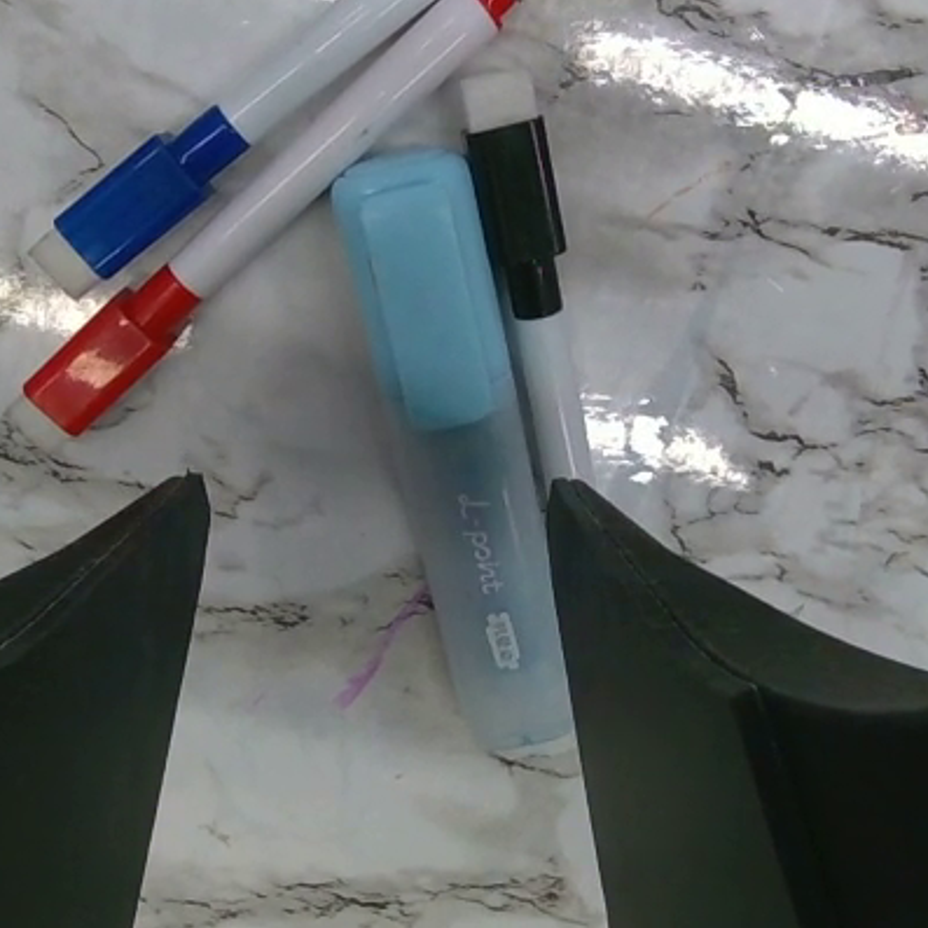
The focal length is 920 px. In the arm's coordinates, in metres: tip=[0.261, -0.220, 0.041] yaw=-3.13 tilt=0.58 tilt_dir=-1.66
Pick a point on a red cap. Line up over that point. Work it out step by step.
Red cap: pixel (132, 333)
Spot straight below the gripper: (373, 444)
Offset right in the image ≈ -0.041 m
Offset up in the image ≈ 0.025 m
Image right, in the arm's axes = (cos(yaw), sin(yaw)) = (cos(-3.13), sin(-3.13)) = (-1.000, -0.012)
Image up, in the arm's axes = (-sin(yaw), cos(yaw)) = (0.012, -1.000)
Move = offset right × image right + offset up × image up = -0.041 × (-1.000, -0.012) + 0.025 × (0.012, -1.000) = (0.041, -0.025) m
New position = tip + move = (0.261, -0.220) + (0.041, -0.025) = (0.302, -0.245) m
Distance to move = √(0.041² + (-0.025)²) = 0.048 m
Lined up before moving (within 0.02 m)? 0.048 ≥ 0.02, so no
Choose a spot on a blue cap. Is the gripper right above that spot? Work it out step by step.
Blue cap: pixel (405, 209)
Spot straight below the gripper: (373, 444)
Offset right in the image ≈ 0.006 m
Offset up in the image ≈ 0.046 m
Image right, in the arm's axes = (cos(yaw), sin(yaw)) = (cos(-3.13), sin(-3.13)) = (-1.000, -0.012)
Image up, in the arm's axes = (-sin(yaw), cos(yaw)) = (0.012, -1.000)
Move = offset right × image right + offset up × image up = 0.006 × (-1.000, -0.012) + 0.046 × (0.012, -1.000) = (-0.005, -0.046) m
New position = tip + move = (0.261, -0.220) + (-0.005, -0.046) = (0.256, -0.266) m
Distance to move = √((-0.005)² + (-0.046)²) = 0.046 m
Lined up (within 0.02 m)? 0.046 ≥ 0.02, so no
